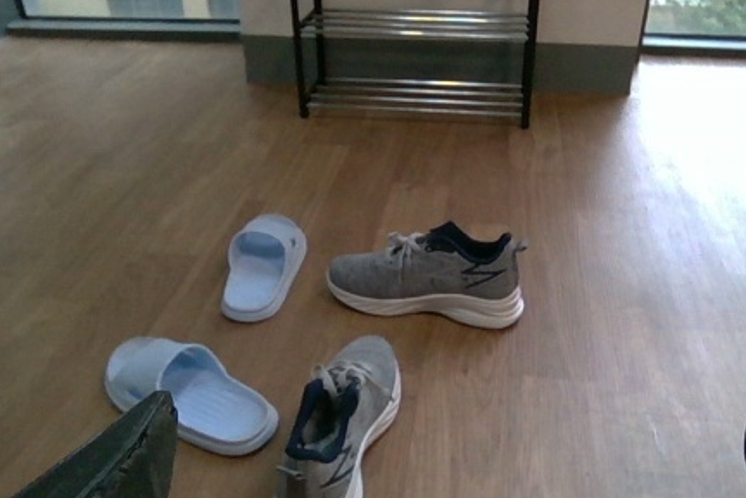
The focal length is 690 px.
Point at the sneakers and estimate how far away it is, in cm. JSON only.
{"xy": [429, 274], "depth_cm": 88.2}
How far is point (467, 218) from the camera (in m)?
1.146
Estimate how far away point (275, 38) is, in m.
1.642
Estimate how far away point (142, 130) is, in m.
1.465
